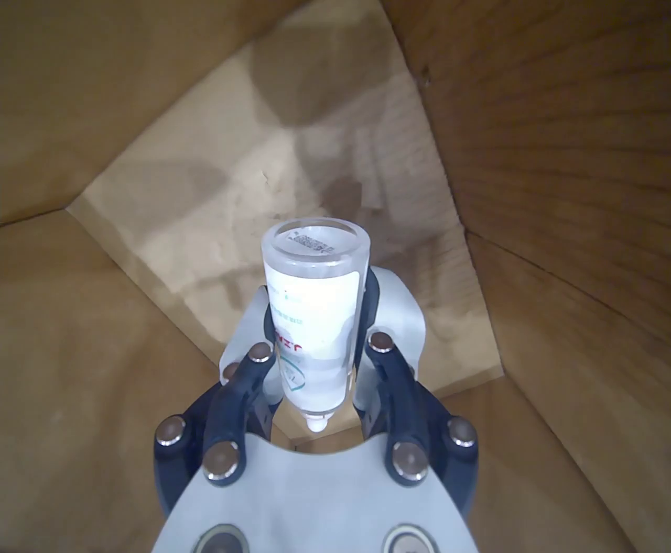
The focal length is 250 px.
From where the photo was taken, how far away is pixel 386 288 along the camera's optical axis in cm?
10.6

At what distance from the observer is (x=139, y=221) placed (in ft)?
0.541

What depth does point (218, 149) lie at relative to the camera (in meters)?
0.147

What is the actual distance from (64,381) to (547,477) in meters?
0.303

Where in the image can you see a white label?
(318, 314)

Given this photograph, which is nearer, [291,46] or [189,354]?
[291,46]

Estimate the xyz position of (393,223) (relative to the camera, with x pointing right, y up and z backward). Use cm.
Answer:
(4.1, 3.5, -16.6)

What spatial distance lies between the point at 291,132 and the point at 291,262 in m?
0.099

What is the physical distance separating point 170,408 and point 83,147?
0.173 m

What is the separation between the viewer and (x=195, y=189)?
0.156 meters

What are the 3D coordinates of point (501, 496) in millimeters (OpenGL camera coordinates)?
(115, -149, -163)

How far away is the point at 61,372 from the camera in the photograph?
0.131m

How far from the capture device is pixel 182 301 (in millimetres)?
194

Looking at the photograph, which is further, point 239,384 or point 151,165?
point 151,165

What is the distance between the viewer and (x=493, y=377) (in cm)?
23.0

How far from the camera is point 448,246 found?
173 millimetres

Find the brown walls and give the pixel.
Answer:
[550,157]

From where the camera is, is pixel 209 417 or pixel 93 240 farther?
pixel 93 240

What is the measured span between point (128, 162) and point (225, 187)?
0.201 ft
